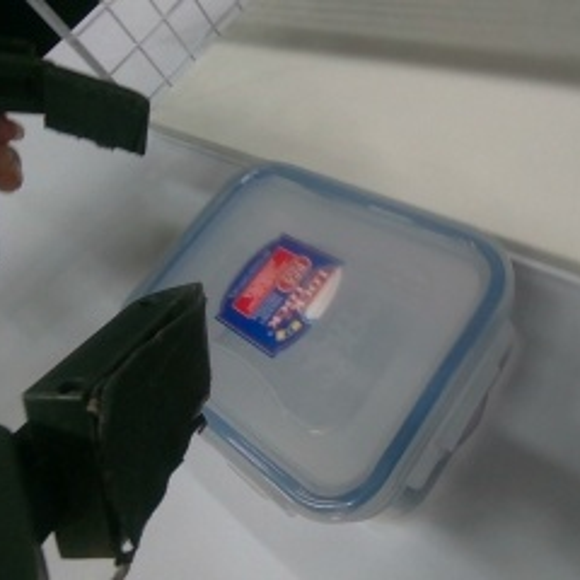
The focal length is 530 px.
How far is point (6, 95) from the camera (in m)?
0.192
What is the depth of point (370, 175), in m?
0.237
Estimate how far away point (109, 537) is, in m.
0.066
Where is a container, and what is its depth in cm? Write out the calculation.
Location: (358, 288)
Edge pixels: (230, 459), (415, 208)
Span in pixels = √((415 - 230)² + (459 - 208)²) = 312 px
Real span ≈ 9.3 cm
Distance = focal length × real span / span in pixels = 530 × 9.3 / 312 = 15.8 cm
